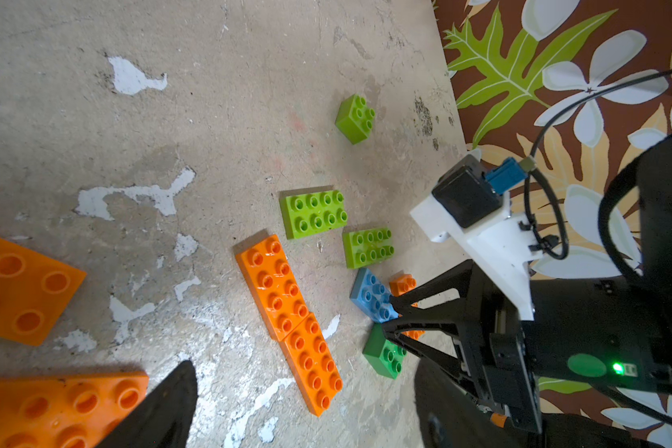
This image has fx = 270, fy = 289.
<question>How far are the fingers' ends from the orange brick at (0, 291)?</question>
<answer>12.5 centimeters</answer>
<question>Would the gripper still be short of the lime brick at (313, 212) after advancing 20 centimeters in the direction it points?</question>
<answer>no</answer>
<question>Is the blue brick at (369, 294) less than 20 centimeters away from the gripper tips or not?</question>
<answer>yes</answer>
<question>how much to nudge the hand left or right for the lime brick at (313, 212)</question>
<answer>right 0.4 centimeters</answer>
